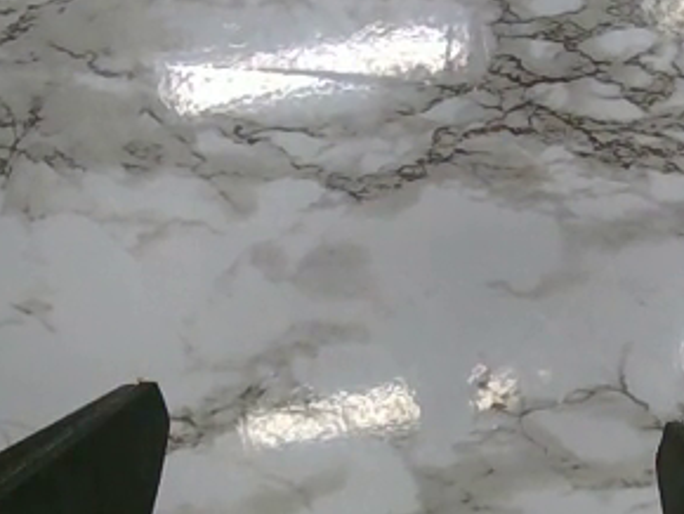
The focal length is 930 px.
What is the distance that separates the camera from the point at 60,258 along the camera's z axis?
1.144ft

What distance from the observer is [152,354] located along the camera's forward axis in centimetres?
35.2

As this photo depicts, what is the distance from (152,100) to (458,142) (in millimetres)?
109

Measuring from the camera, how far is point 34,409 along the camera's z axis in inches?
14.15

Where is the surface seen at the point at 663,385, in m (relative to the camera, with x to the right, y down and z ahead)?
(0.122, 0.048, 0.338)

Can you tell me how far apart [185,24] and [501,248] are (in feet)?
0.444

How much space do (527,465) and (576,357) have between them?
0.047m

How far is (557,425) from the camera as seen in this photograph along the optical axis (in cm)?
34.4

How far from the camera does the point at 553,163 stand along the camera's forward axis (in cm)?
32.8

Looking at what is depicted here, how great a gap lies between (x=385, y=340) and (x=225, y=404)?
0.066 m

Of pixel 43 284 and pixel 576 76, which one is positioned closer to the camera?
pixel 576 76

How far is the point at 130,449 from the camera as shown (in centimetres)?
14.3

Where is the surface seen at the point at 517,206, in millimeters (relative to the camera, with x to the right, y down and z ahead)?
(64, -18, 332)

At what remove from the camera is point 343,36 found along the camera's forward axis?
32.8 centimetres

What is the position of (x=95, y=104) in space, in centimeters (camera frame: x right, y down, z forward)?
(-8.5, -5.3, 33.9)

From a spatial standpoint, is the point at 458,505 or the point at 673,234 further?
the point at 458,505

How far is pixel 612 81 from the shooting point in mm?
322

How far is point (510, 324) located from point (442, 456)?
58 mm

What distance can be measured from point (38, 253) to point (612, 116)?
21.3 cm

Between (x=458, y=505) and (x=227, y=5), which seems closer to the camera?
(x=227, y=5)

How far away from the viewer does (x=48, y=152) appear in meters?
0.343
